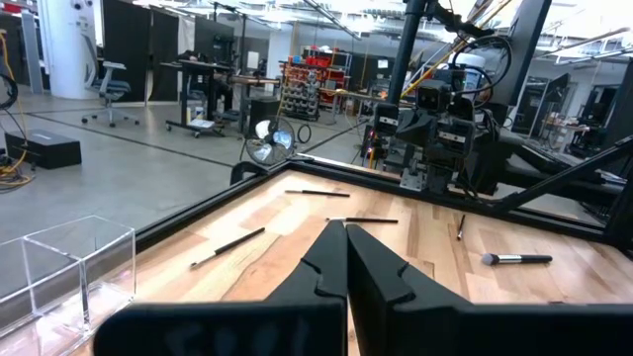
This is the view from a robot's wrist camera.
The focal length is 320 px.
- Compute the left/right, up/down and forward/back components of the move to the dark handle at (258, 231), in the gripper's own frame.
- 8.6 centimeters left / 13.9 centimeters down / 25.4 centimeters forward.
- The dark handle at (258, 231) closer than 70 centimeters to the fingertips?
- Yes.
